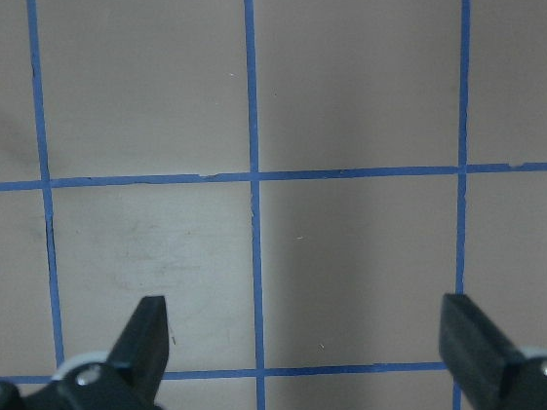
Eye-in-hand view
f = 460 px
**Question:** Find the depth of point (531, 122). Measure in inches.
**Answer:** about 20.4 inches

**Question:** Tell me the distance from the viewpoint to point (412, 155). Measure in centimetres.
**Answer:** about 52.1 centimetres

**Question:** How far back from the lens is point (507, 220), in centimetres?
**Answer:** about 53.4 centimetres

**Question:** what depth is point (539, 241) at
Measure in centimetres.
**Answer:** about 53.8 centimetres

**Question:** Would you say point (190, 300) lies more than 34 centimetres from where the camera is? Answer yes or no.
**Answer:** yes

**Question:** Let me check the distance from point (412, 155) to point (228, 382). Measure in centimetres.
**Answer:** about 34.6 centimetres

